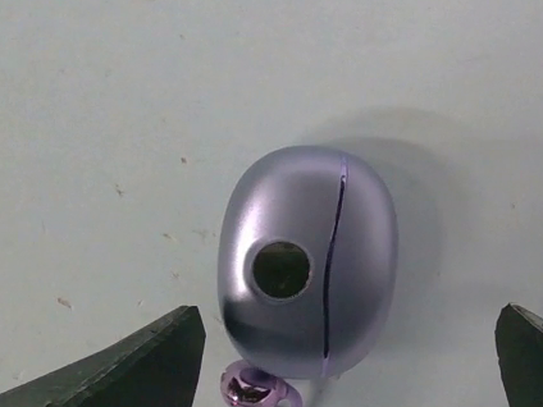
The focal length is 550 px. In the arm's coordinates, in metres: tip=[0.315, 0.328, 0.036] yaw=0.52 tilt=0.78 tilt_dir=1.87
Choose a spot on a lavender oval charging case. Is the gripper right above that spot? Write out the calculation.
Lavender oval charging case: pixel (310, 229)
Where the gripper would land: (348, 317)
Error right in the image ≈ -0.011 m
Error up in the image ≈ 0.025 m
Image right, in the arm's axes = (cos(yaw), sin(yaw)) = (cos(0.52), sin(0.52)) = (0.868, 0.497)
Image up, in the arm's axes = (-sin(yaw), cos(yaw)) = (-0.497, 0.868)
Move = error right × image right + error up × image up = -0.011 × (0.868, 0.497) + 0.025 × (-0.497, 0.868) = (-0.022, 0.016) m
Target = tip + move = (0.315, 0.328) + (-0.022, 0.016) = (0.293, 0.344) m
Distance to move = √((-0.022)² + 0.016²) = 0.027 m
Lined up (within 0.02 m)? 0.027 ≥ 0.02, so no
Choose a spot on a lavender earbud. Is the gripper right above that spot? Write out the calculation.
Lavender earbud: pixel (252, 389)
Where the gripper would land: (348, 317)
Error right in the image ≈ -0.025 m
Error up in the image ≈ -0.022 m
Image right, in the arm's axes = (cos(yaw), sin(yaw)) = (cos(0.52), sin(0.52)) = (0.868, 0.497)
Image up, in the arm's axes = (-sin(yaw), cos(yaw)) = (-0.497, 0.868)
Move = error right × image right + error up × image up = -0.025 × (0.868, 0.497) + (-0.022) × (-0.497, 0.868) = (-0.011, -0.032) m
Target = tip + move = (0.315, 0.328) + (-0.011, -0.032) = (0.304, 0.296) m
Distance to move = √((-0.011)² + (-0.032)²) = 0.034 m
Lined up (within 0.02 m)? 0.034 ≥ 0.02, so no
